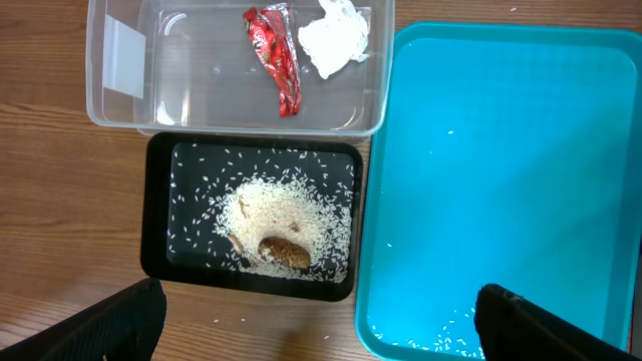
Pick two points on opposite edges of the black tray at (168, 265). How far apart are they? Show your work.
Real size ≈ 26.8 cm
Edge pixels: (143, 209), (357, 223)
Size in the image = √((357 − 143)² + (223 − 209)²) = 214 px
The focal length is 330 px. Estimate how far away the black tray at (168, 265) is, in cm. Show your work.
Distance = focal length × real size ÷ size in the image = 330 × 26.8 ÷ 214 = 41.3 cm
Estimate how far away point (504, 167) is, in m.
0.388
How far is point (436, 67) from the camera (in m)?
0.394
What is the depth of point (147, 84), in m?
0.419
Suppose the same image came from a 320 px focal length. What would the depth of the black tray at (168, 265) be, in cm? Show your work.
Distance = focal length × real size ÷ size in the image = 320 × 26.8 ÷ 214 = 40.1 cm
